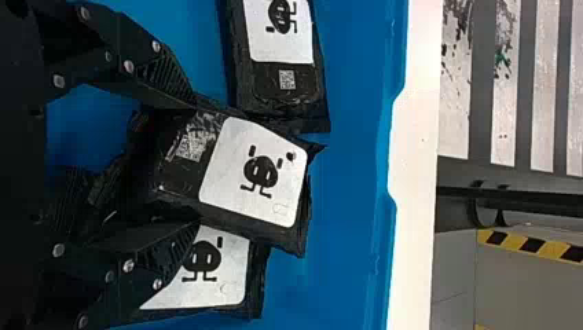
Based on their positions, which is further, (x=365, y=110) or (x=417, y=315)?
(x=417, y=315)

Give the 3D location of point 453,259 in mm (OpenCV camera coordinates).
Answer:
(978, 593, 1842)

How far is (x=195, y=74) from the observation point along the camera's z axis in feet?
0.700

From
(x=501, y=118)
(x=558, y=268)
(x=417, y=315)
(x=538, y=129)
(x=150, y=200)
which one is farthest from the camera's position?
(x=538, y=129)

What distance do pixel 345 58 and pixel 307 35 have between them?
1.58 inches

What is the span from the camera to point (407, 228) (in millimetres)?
354

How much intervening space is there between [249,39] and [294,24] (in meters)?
0.041

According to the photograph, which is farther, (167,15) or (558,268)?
(558,268)

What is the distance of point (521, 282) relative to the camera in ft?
5.866

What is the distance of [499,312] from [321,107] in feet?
7.510

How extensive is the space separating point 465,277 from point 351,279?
6.911 feet

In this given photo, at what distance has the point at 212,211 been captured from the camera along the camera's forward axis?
0.170m

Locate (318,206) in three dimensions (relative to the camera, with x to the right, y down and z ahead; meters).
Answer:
(0.020, 0.037, 0.260)

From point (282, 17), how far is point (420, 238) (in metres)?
0.297

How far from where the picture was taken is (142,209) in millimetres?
165

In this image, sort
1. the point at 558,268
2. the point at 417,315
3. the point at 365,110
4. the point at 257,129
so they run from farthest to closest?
the point at 558,268 > the point at 417,315 > the point at 365,110 > the point at 257,129

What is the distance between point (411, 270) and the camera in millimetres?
358

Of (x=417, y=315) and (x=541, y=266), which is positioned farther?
(x=541, y=266)

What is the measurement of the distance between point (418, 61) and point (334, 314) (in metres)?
0.302

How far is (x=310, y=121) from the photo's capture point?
0.801 ft

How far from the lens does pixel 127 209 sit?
0.169 meters

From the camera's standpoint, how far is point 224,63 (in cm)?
22.6

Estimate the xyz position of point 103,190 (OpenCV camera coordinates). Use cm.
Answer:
(-10.8, 1.5, 16.7)
